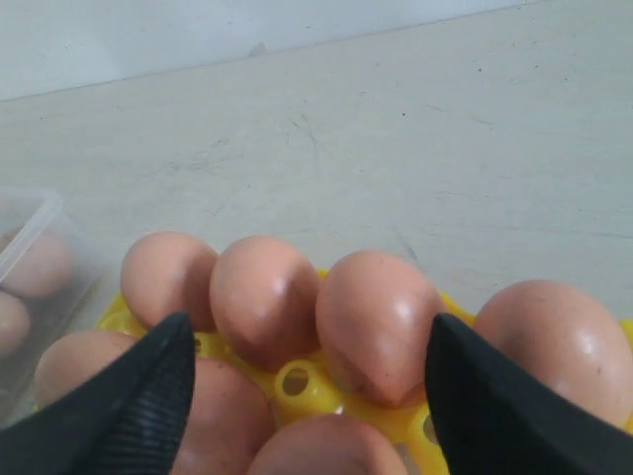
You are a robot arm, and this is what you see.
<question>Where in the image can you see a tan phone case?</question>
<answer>I can't tell, because I don't see any tan phone case.</answer>
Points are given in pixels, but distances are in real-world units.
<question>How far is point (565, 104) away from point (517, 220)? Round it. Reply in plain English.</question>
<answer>Around 0.08 meters, point to point.</answer>
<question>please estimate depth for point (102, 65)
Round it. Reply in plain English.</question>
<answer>0.53 meters from the camera.</answer>
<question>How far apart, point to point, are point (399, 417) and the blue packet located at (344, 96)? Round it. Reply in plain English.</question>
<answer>I can't find the blue packet in this picture.</answer>
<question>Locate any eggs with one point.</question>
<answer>(376, 327)</answer>
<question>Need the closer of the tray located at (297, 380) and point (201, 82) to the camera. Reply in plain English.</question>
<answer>The closer one is the tray located at (297, 380).</answer>
